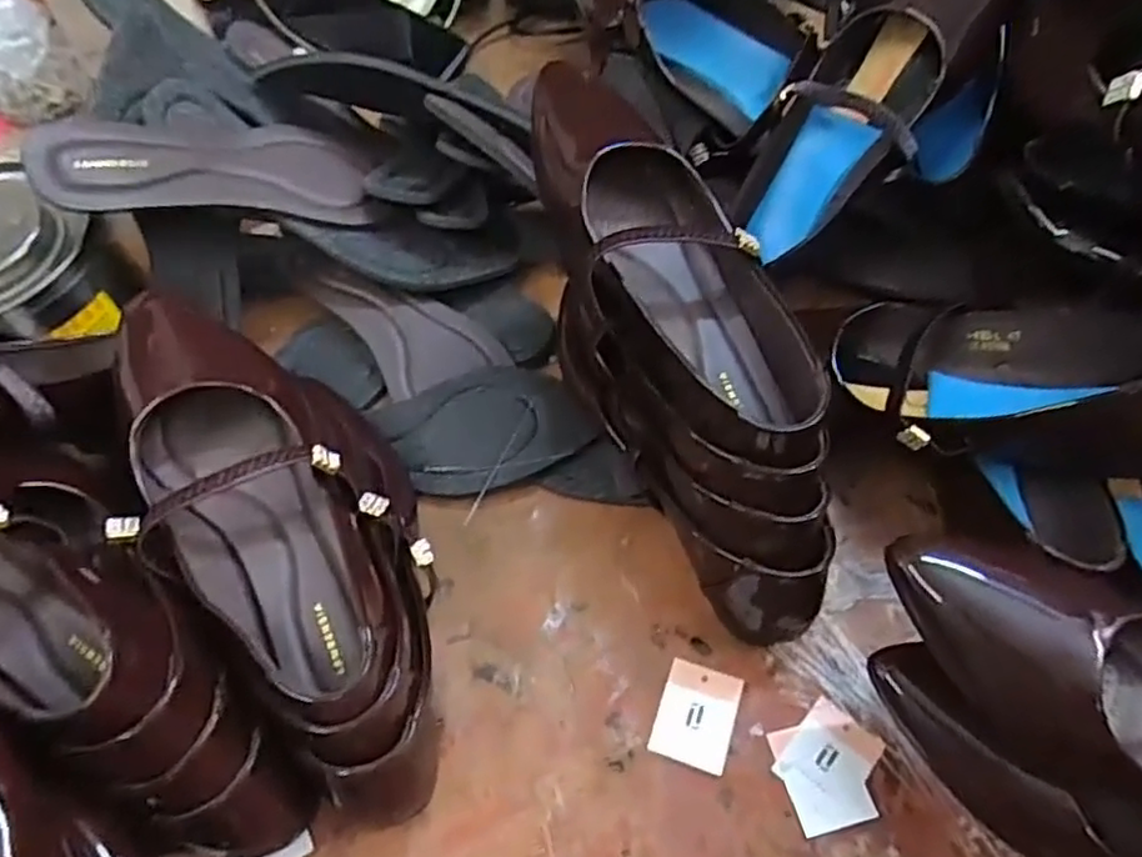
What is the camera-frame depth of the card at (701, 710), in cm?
40.8
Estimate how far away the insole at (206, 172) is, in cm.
48.7
